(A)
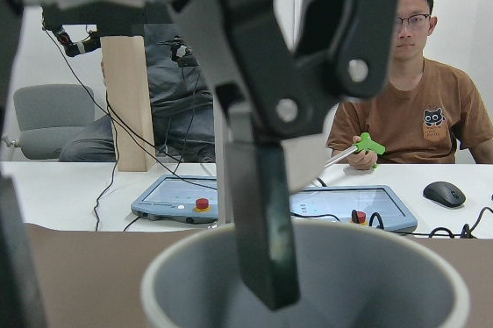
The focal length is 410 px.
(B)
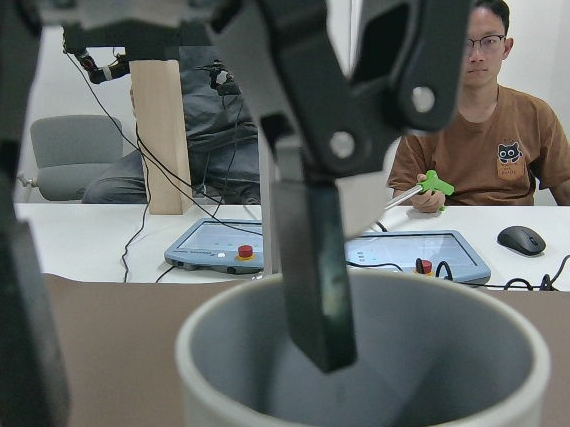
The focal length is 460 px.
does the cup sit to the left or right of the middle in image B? Right
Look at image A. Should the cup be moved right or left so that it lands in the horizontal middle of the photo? Left
